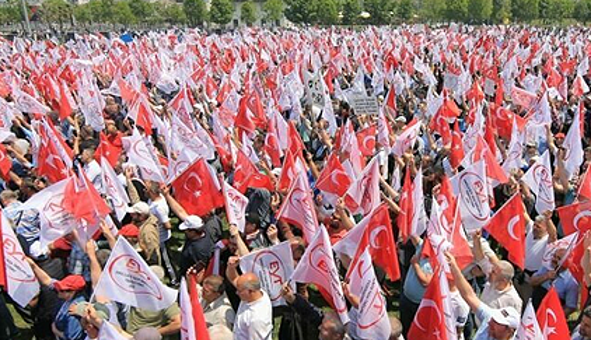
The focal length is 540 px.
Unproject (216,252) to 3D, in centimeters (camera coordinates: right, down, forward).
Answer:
(-85, 91, 605)

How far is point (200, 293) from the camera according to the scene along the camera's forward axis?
5253mm

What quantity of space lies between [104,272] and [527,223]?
14.7ft

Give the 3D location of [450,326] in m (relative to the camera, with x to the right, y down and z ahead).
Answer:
(1.22, 1.24, 4.12)

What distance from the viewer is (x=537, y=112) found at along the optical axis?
11.5m

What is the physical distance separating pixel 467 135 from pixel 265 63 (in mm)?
16356

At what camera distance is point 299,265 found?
500 centimetres

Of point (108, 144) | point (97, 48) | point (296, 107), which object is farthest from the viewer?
point (97, 48)

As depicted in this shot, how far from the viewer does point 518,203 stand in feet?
18.4

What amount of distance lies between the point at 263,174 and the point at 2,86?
39.6ft

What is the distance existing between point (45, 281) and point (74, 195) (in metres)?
1.16

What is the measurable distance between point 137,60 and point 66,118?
1046 cm

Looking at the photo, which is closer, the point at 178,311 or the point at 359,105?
the point at 178,311

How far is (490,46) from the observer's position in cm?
2694

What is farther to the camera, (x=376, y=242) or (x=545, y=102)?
(x=545, y=102)

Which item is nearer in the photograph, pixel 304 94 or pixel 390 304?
pixel 390 304

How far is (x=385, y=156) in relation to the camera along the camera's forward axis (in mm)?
9377

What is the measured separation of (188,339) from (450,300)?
2.07 meters

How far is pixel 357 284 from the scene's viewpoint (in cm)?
456

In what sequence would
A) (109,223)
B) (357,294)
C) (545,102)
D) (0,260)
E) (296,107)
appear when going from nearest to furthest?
(357,294) → (0,260) → (109,223) → (545,102) → (296,107)

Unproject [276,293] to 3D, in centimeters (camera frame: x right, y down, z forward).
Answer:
(-17, 120, 531)

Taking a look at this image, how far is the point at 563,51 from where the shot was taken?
24023mm

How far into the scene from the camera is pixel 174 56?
24.7 m
